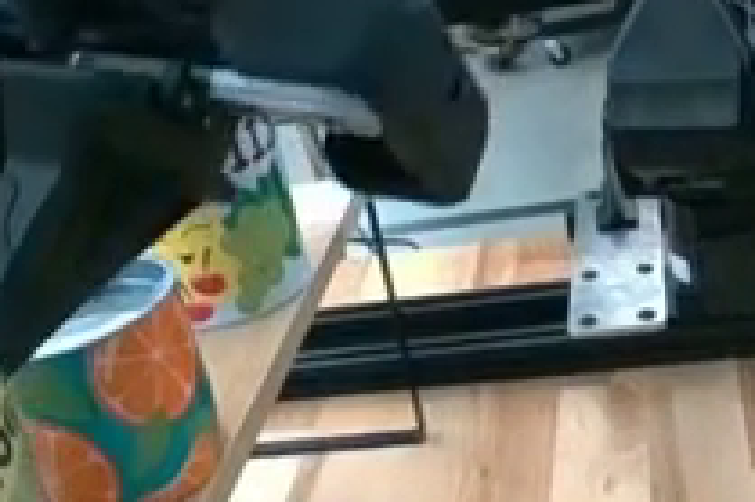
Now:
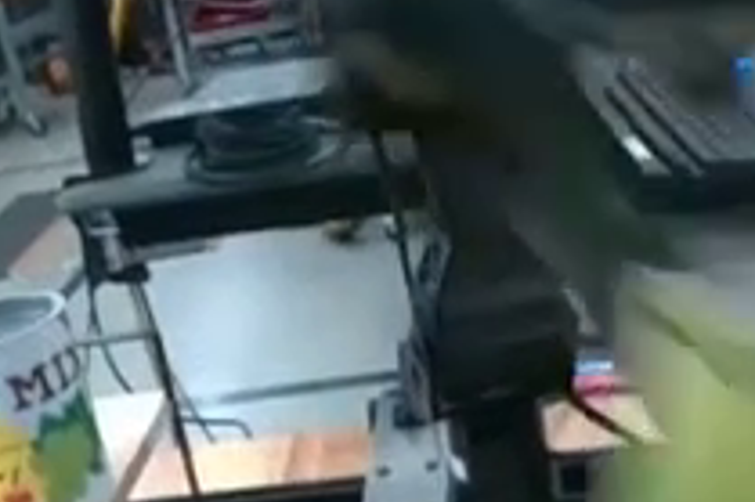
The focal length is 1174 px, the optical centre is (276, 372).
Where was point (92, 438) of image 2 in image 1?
[287, 216]
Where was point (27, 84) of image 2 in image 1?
out of view
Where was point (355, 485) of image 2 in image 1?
[559, 290]
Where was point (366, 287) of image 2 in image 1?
[528, 114]
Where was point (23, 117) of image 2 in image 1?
out of view
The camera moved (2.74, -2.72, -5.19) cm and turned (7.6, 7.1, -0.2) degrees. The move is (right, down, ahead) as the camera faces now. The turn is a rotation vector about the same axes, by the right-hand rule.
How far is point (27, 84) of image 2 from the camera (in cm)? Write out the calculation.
In image 1: out of view, so can't triangulate
Depth by eye ≈ 545.8 cm
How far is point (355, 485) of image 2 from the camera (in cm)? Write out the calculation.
In image 1: (559, 290)
Lens distortion: small
Corrected for the turn = (559, 290) rotated by (-7.6, -7.1, 0.2) degrees = (409, 447)
Parallax in x = 409 - 355 = 54 px
Pixels from centre = 409 - 276 = 133 px
Depth = (focal length * move right - pixels from centre * move ahead) / parallax = (1174 * 2.74 - 133 * (-5.19)) / 54 = (3216.76 - (-690.27)) / 54 = 3907.03 / 54 = 72.4 cm
